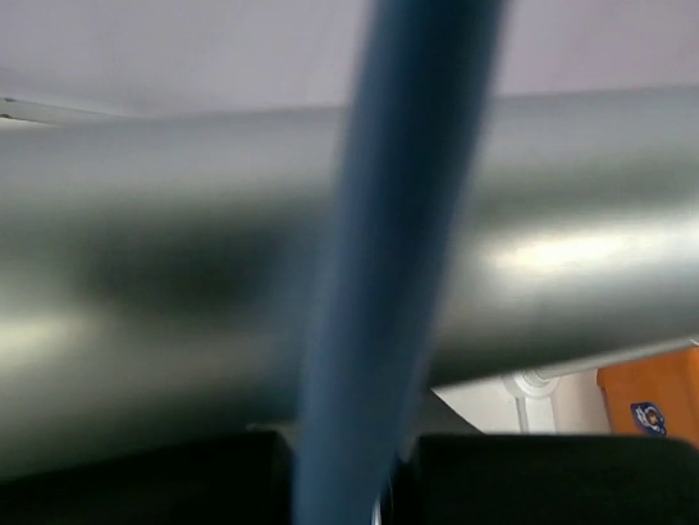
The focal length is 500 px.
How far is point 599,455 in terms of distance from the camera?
32 millimetres

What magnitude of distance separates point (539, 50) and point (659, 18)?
0.095m

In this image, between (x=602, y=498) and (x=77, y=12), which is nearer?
(x=602, y=498)

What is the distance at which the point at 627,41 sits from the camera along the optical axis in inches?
16.68

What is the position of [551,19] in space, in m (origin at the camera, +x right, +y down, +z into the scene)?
(0.168, -0.202, 0.411)

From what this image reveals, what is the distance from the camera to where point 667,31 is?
410 mm

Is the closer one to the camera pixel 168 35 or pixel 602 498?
pixel 602 498

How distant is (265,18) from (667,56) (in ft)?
1.173

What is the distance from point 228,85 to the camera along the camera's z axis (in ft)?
1.715

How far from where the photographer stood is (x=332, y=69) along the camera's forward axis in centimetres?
49.0

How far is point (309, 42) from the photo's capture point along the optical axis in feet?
1.507

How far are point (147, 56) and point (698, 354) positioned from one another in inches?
22.10

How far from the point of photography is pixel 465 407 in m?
0.518

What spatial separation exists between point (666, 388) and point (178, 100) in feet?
1.845

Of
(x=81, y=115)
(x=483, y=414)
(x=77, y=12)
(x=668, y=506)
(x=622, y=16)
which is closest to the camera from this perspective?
(x=668, y=506)

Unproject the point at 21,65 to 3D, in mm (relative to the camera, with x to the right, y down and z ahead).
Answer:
(-326, -195, 518)

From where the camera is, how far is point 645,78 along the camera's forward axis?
463mm
